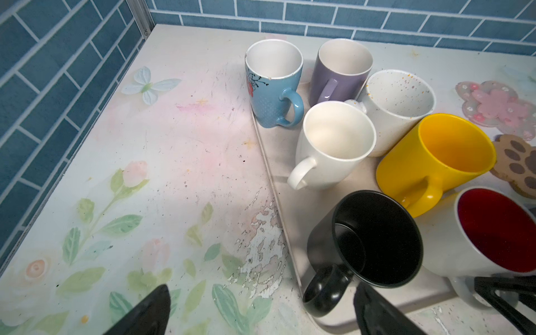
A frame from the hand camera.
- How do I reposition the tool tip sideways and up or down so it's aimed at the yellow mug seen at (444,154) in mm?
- 250 mm right, then 0 mm up.
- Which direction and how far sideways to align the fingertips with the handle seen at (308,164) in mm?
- 51 mm right.
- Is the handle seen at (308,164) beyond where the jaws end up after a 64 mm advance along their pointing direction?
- Yes.
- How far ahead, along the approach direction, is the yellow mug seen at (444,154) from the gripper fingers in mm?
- 181 mm.
